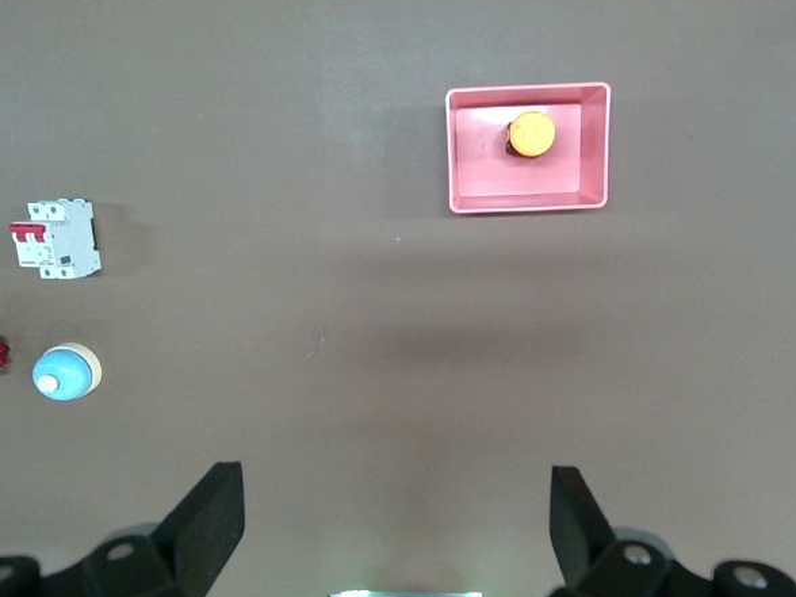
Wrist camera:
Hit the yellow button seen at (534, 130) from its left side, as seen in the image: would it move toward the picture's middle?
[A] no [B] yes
[A]
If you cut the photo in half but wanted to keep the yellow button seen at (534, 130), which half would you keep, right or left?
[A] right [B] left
[A]
